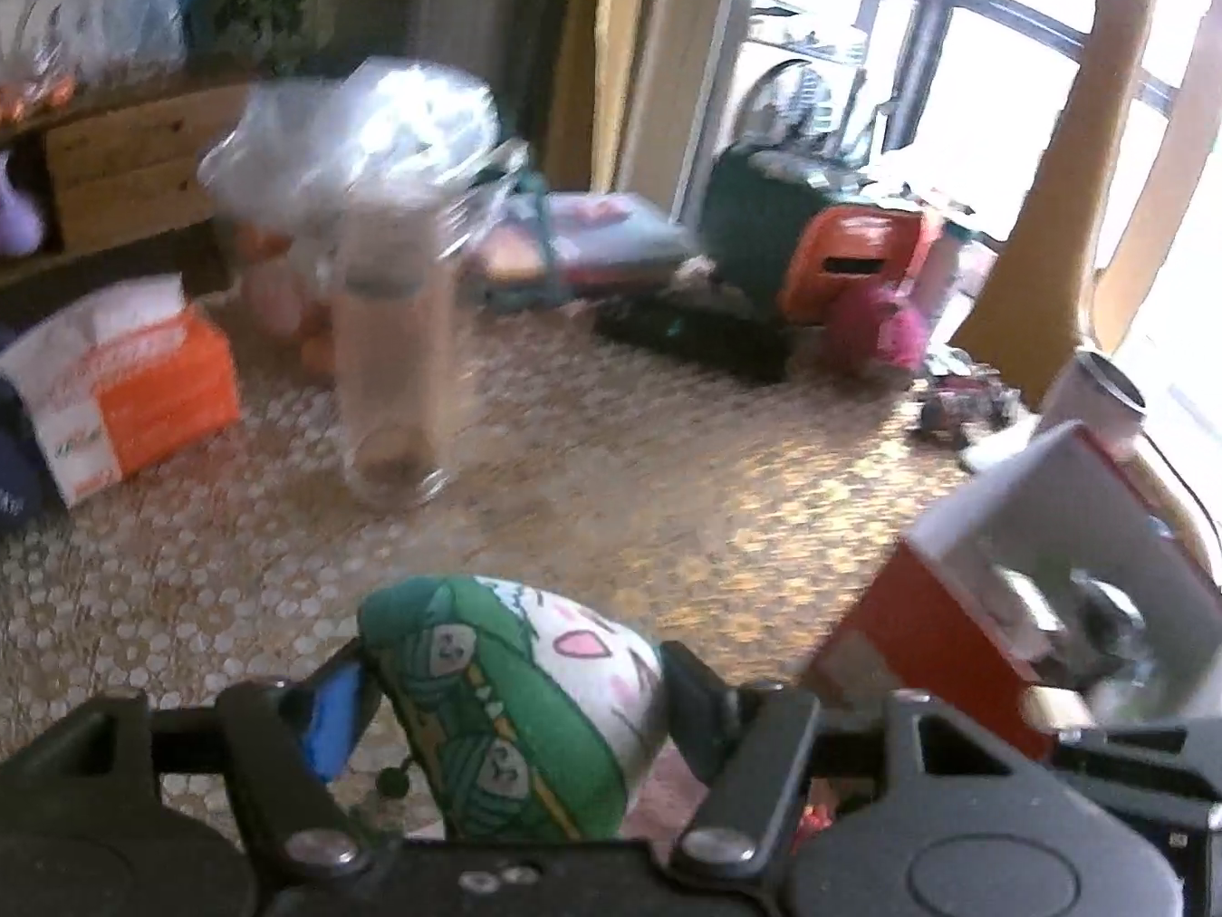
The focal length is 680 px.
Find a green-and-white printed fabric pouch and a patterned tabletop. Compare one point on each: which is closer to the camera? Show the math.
Green-and-white printed fabric pouch: at (527, 691), depth ~ 11.3 cm
Patterned tabletop: at (628, 510), depth ~ 40.1 cm
Depths: 11.3 < 40.1
Closer to the camera: green-and-white printed fabric pouch
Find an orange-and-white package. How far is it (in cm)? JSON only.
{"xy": [129, 392], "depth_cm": 33.2}
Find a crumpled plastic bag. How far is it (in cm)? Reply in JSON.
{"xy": [365, 139], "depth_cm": 30.8}
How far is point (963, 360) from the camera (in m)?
0.581
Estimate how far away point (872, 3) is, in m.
1.573
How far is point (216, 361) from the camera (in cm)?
36.7
